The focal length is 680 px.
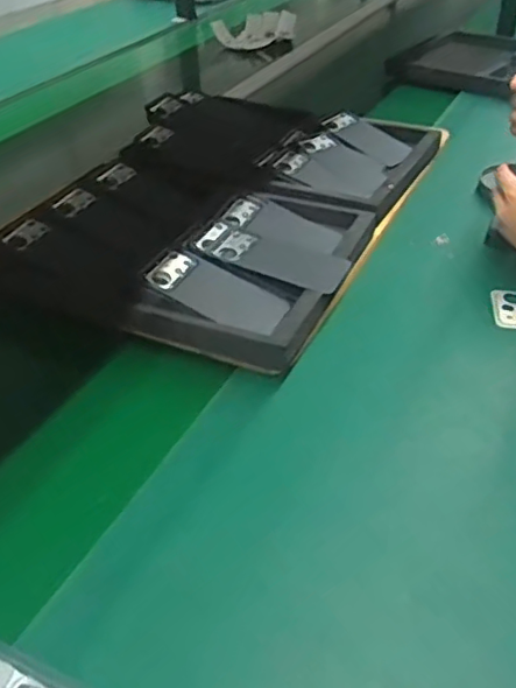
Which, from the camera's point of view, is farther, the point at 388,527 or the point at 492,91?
the point at 492,91

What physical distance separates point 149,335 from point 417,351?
0.30 metres

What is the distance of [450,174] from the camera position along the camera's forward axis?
1066 millimetres

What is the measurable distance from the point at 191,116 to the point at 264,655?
0.89 m

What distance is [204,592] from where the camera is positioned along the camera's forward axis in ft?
1.64

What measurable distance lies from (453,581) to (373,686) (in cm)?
10.2

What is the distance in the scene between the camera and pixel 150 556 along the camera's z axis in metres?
0.53

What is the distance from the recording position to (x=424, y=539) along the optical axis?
1.759 ft

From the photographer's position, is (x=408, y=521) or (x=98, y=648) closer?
(x=98, y=648)

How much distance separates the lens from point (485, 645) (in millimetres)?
477

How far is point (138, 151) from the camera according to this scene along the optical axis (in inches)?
40.18

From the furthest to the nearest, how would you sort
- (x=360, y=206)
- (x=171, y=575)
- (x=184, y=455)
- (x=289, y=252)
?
(x=360, y=206), (x=289, y=252), (x=184, y=455), (x=171, y=575)

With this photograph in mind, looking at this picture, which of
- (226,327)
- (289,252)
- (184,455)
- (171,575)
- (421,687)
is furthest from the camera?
(289,252)

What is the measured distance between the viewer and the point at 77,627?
491mm

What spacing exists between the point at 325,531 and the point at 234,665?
11.5 centimetres

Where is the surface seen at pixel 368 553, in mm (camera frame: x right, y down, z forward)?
(82, 155, 516)

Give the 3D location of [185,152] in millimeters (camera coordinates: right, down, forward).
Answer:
(-109, -291, 1009)

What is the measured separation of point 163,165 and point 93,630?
66.5 cm

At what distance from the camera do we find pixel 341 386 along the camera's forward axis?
663mm

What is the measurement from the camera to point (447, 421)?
65.0 cm

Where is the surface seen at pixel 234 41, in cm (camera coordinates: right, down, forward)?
(-6.0, -77.7, 169.5)

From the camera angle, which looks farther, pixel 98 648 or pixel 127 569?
pixel 127 569

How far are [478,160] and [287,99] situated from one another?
123.0cm
